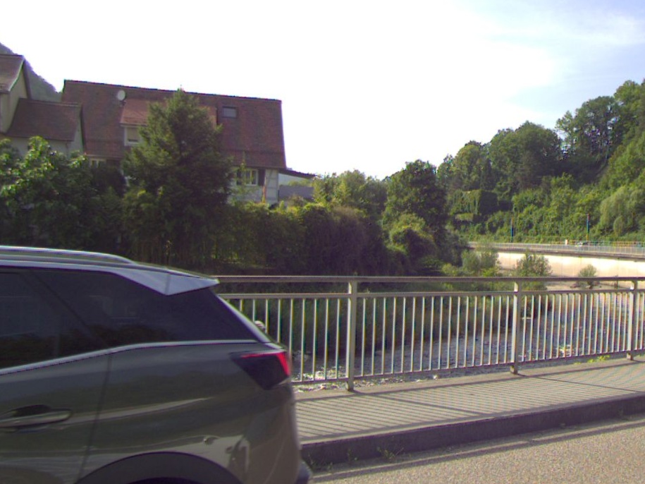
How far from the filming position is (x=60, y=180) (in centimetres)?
4034

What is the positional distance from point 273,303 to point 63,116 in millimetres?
49381

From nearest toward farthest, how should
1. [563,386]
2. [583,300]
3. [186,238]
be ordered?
[563,386], [583,300], [186,238]

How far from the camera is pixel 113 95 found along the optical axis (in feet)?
200

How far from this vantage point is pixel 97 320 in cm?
285

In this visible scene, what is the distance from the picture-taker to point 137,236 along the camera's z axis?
142 ft

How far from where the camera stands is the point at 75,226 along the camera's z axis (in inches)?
1627

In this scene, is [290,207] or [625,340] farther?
[290,207]

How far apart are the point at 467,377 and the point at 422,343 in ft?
16.6

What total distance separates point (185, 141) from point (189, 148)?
0.58m

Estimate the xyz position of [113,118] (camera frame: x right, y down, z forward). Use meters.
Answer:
(-16.58, -9.49, 59.64)

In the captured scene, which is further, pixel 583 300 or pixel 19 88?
pixel 19 88

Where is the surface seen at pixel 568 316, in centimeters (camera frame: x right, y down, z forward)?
(337, 98, 912)

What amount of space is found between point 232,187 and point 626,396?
4446 cm

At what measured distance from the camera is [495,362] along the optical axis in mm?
8406

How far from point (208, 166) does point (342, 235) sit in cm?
1224

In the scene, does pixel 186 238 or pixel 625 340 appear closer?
pixel 625 340

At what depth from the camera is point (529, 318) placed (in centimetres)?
877

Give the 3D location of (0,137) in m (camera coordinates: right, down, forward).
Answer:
(-19.83, -6.24, 47.27)

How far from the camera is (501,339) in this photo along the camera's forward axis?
8.54 metres

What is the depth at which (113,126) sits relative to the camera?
194ft

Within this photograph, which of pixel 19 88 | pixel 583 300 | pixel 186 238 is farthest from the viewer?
pixel 19 88

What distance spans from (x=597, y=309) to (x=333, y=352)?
7194 millimetres
